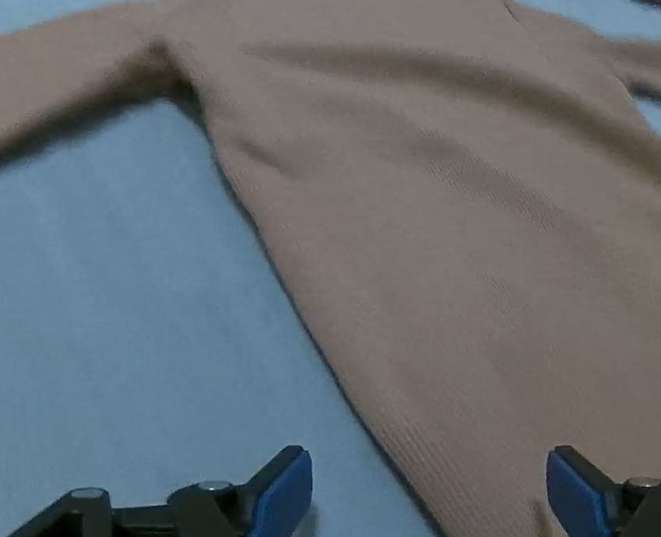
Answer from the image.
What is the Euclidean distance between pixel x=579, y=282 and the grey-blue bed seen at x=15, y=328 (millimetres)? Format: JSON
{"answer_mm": 233}
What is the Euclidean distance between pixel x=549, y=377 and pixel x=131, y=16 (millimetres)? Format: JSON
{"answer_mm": 312}
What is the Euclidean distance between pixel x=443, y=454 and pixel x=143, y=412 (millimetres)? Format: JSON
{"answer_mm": 99}
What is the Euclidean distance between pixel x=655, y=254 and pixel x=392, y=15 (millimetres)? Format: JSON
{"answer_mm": 250}
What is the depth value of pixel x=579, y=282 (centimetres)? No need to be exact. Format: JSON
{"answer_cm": 24}
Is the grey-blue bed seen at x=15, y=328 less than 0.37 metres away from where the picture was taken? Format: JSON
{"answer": true}
